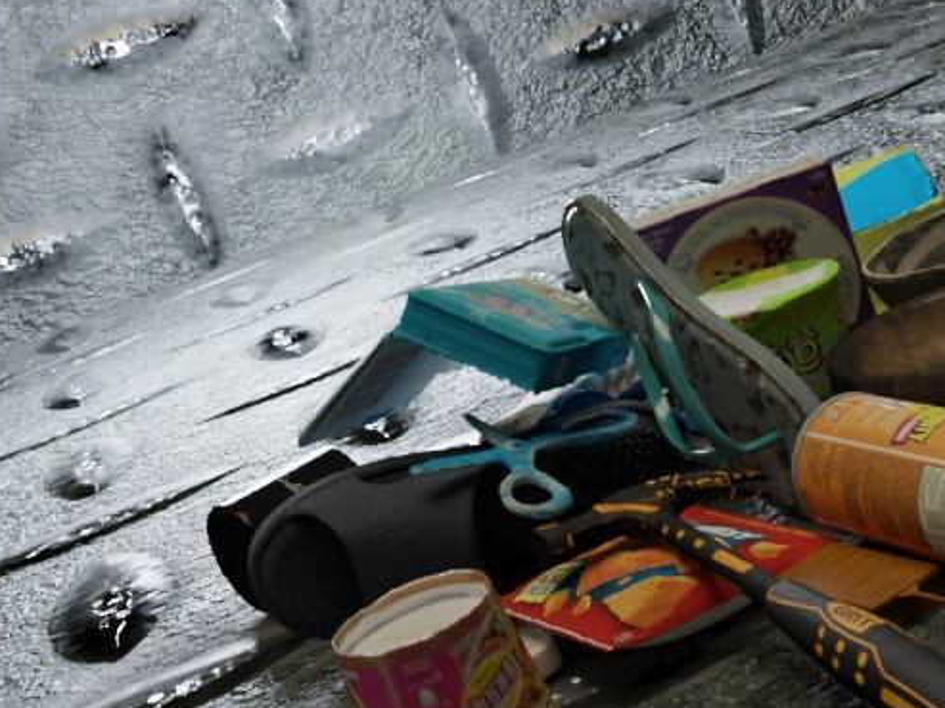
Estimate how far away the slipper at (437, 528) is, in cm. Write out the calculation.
Edges: (249, 578), (682, 459)
Physical span across the view ≈ 25.4 cm
Span in the image = √((682 - 249)² + (578 - 459)²) = 449 px
Focal length ≈ 1760 px
Distance = focal length · physical span / span in the image = 1760 · 25.4 / 449 = 99.6 cm
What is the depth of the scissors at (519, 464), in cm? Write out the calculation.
Edges: (410, 473), (641, 417)
Physical span across the view ≈ 13.0 cm
Span in the image = √((641 - 410)² + (473 - 417)²) = 238 px
Distance = focal length · physical span / span in the image = 1760 · 13.0 / 238 = 96.1 cm
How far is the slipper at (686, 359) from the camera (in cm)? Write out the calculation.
Edges: (572, 202), (794, 506)
Physical span across the view ≈ 21.6 cm
Span in the image = √((794 - 572)² + (506 - 202)²) = 376 px
Distance = focal length · physical span / span in the image = 1760 · 21.6 / 376 = 101.1 cm
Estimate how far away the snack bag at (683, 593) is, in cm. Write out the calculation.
Edges: (505, 606), (831, 539)
Physical span across the view ≈ 17.2 cm
Span in the image = √((831 - 505)² + (606 - 539)²) = 333 px
Distance = focal length · physical span / span in the image = 1760 · 17.2 / 333 = 90.9 cm
